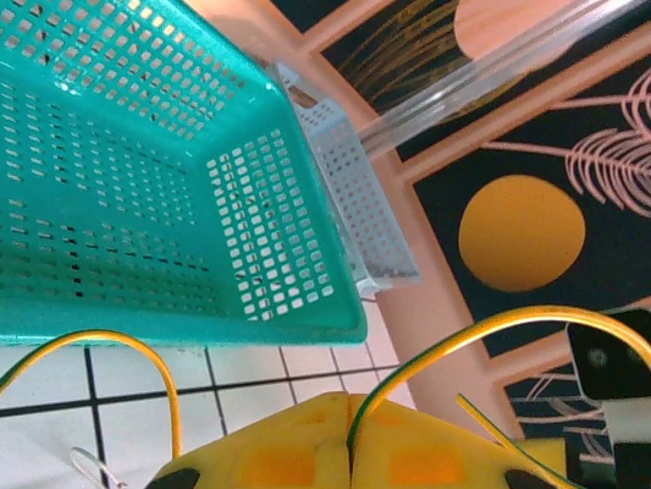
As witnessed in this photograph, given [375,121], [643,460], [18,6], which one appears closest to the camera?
[643,460]

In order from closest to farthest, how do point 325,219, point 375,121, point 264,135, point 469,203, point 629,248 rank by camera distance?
point 325,219 → point 264,135 → point 629,248 → point 469,203 → point 375,121

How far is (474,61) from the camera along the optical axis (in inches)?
30.01

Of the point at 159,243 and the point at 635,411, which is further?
the point at 159,243

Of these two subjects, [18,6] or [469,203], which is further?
[469,203]

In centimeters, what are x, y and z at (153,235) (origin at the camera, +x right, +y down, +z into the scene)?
(-13.1, -0.7, 37.1)

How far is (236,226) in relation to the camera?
0.43 meters

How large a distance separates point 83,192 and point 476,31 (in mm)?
604

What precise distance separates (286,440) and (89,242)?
11.32 inches

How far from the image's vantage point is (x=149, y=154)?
0.41 metres

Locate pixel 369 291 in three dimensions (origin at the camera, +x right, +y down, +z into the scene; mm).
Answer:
(59, 63, 647)

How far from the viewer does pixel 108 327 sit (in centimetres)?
17.3

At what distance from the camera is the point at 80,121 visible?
0.36 metres

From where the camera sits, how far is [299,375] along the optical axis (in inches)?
18.15

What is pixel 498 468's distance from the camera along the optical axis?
6.4cm

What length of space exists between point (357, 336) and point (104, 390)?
0.17m

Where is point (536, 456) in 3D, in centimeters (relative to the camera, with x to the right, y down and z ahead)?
(8.8, 8.9, 19.9)

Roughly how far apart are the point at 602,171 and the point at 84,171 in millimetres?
660

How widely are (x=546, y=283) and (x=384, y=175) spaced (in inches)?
12.61

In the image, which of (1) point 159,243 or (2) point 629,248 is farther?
(2) point 629,248

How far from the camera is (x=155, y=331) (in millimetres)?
191

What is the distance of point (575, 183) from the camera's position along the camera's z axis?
0.69 metres

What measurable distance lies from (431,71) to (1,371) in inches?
27.41
